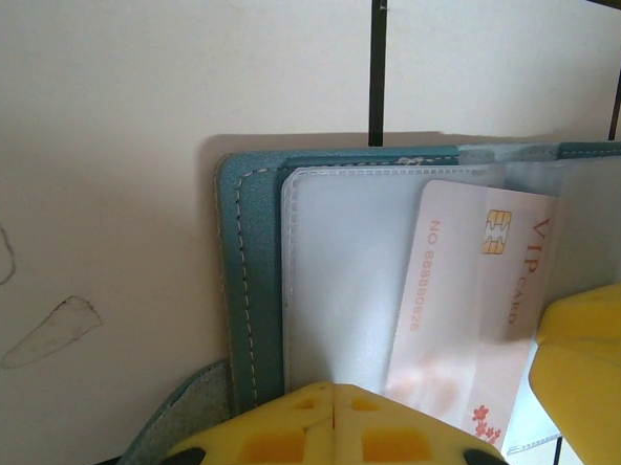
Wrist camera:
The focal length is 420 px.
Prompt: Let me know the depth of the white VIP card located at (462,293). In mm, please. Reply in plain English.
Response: Depth: 107 mm.

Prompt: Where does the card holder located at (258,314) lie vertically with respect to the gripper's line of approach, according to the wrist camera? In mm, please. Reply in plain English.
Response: You need 24 mm up.

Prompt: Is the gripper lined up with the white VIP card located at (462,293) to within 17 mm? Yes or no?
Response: no

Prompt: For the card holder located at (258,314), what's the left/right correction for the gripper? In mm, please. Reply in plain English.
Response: Maybe 15 mm to the left.

